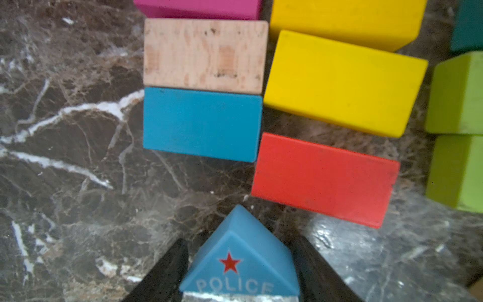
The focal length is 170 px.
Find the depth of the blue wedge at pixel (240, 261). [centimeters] 7.2 centimeters
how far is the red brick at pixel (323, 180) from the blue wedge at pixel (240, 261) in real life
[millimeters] 49 millimeters
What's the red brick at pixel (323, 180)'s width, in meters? 0.029 meters
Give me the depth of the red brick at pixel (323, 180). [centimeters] 7.7 centimeters
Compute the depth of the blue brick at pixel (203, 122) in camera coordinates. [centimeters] 8.2 centimeters
